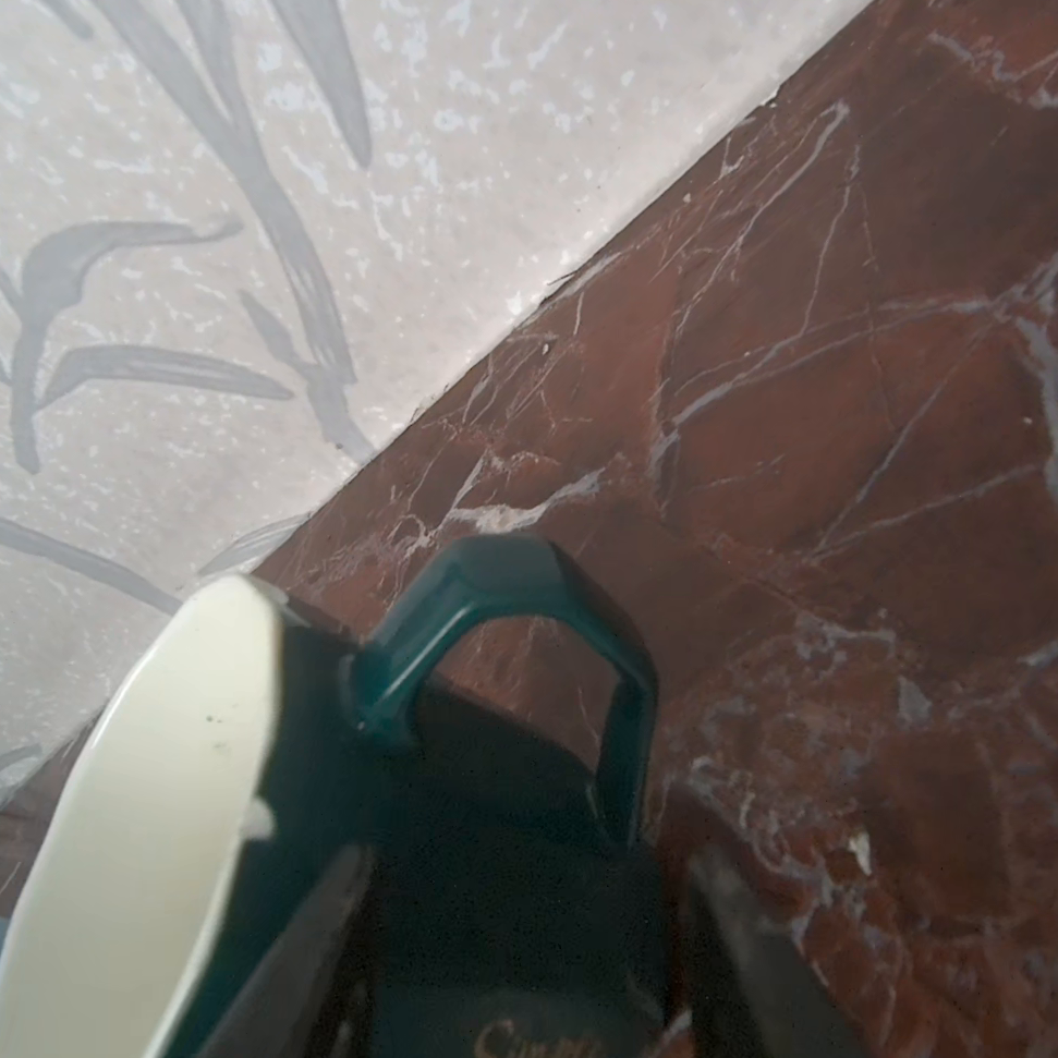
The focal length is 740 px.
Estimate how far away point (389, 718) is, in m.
0.111
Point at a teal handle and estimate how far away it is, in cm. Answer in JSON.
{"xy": [494, 576], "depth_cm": 11.0}
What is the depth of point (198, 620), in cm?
13.9
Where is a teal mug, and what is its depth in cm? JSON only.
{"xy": [276, 744], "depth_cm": 9.9}
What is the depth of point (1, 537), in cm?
47.5
